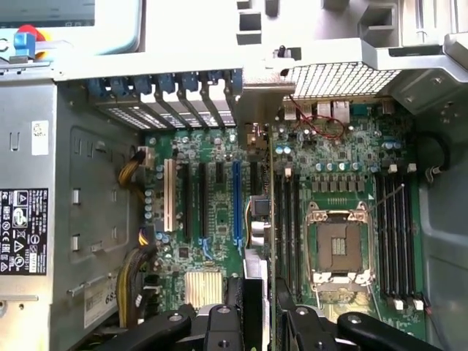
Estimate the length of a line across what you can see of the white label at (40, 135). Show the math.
Real size ≈ 2.6 cm
Endpoints: (40, 121), (40, 155)
Size in pixels = 155 - 121 = 34 px
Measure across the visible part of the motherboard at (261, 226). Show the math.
Real size ≈ 31.4 cm
Endpoints: (146, 232), (419, 220)
Size in pixels = sqrt((419 - 146)^2 + (232 - 220)^2) = 273 px
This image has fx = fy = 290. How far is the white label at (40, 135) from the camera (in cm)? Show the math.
Distance = focal length * real size / size in pixels = 290 * 2.6 / 34 = 22.2 cm
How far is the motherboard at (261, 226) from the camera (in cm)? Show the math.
Distance = focal length * real size / size in pixels = 290 * 31.4 / 273 = 33.4 cm
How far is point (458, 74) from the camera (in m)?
0.200
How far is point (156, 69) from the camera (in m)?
0.207
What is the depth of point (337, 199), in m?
0.334
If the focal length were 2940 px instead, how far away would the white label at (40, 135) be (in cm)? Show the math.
Distance = focal length * real size / size in pixels = 2940 * 2.6 / 34 = 224.8 cm
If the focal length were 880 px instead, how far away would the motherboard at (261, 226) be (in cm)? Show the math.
Distance = focal length * real size / size in pixels = 880 * 31.4 / 273 = 101.2 cm
